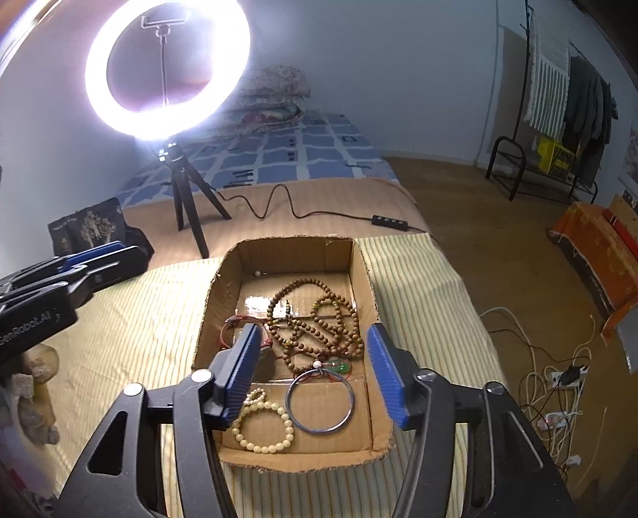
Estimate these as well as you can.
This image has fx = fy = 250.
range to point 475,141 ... 1.428 meters
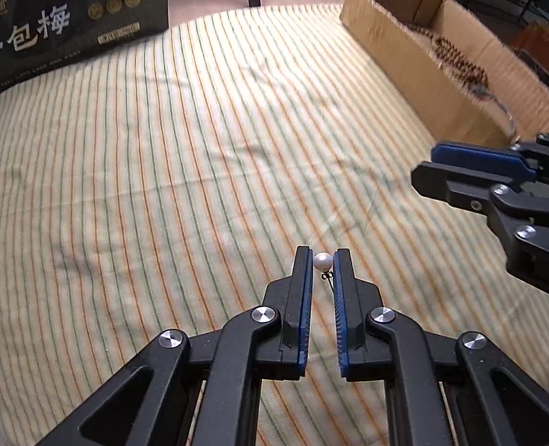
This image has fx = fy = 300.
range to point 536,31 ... 0.840 meters
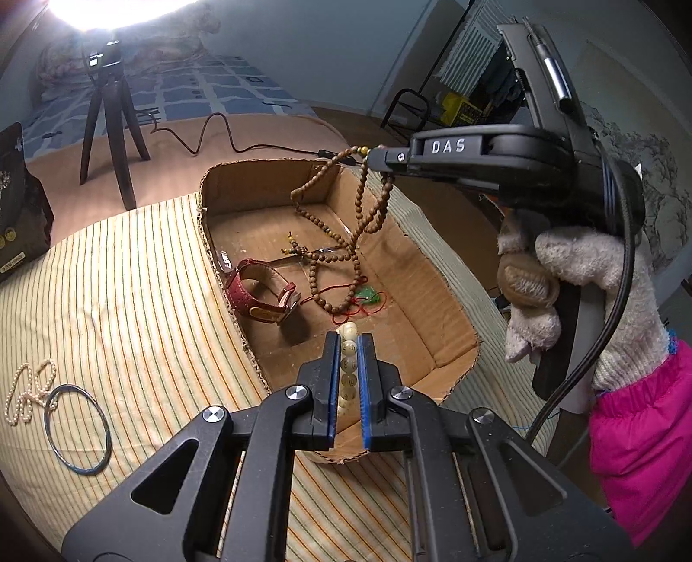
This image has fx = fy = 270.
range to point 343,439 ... 0.165 meters
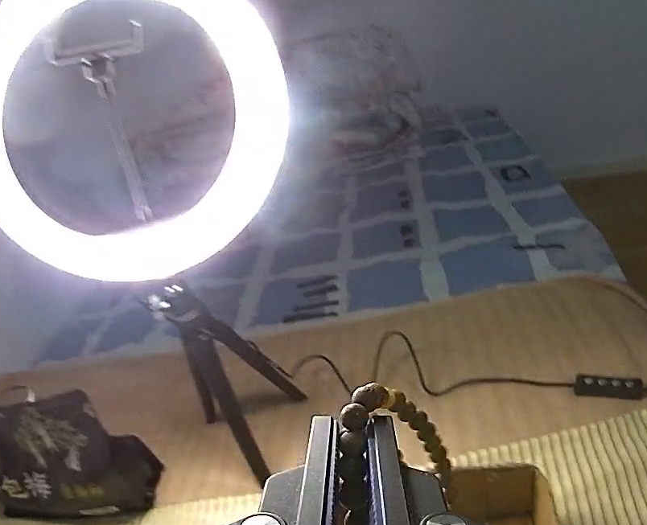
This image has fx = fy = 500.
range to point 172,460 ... 0.492 meters
